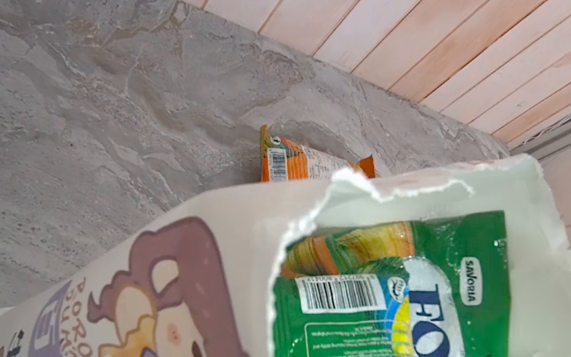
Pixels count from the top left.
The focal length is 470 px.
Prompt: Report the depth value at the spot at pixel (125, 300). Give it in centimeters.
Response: Approx. 11.6 centimeters.

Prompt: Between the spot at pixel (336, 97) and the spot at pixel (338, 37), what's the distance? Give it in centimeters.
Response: Approx. 6.1 centimeters.

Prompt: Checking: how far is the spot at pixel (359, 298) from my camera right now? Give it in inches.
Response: Approx. 6.8 inches.

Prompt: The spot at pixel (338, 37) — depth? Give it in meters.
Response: Approx. 0.568 meters.

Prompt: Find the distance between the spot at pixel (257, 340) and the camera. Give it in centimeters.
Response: Approx. 8.0 centimeters.

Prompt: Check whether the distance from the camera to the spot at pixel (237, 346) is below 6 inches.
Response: Yes.

